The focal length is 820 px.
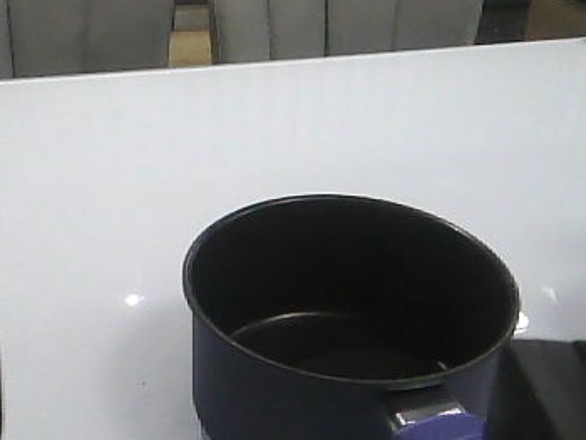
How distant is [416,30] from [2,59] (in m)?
0.692

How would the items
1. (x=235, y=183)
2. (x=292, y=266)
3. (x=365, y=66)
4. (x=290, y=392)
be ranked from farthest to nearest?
(x=365, y=66) > (x=235, y=183) > (x=292, y=266) > (x=290, y=392)

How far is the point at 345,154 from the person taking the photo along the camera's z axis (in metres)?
0.756

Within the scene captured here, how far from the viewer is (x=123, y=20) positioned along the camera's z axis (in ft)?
4.136

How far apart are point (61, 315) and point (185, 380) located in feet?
0.334

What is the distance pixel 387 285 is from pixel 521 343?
39.6 centimetres

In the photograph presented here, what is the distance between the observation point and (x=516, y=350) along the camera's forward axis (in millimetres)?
101

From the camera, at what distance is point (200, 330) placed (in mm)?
396

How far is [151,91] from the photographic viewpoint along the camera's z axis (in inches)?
33.84

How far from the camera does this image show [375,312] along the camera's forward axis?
0.510 meters

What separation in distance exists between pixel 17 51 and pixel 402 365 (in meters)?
1.025

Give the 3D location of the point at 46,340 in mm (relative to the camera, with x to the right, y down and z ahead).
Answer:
(-151, 74, 497)

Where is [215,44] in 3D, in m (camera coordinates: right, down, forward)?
(-0.123, -0.278, 1.285)

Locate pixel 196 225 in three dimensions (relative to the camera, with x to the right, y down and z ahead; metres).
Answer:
(-0.074, 0.004, 0.629)

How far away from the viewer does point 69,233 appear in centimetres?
60.6

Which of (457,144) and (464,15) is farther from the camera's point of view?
(464,15)

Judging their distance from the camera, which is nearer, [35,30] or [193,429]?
[193,429]

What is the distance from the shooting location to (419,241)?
1.551 ft

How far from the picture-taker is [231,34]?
127.7cm

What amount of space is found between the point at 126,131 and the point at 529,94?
44.1cm

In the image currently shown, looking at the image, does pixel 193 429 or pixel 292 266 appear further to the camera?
pixel 292 266

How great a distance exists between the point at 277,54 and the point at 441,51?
432 mm

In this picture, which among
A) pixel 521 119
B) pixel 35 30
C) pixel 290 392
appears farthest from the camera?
pixel 35 30
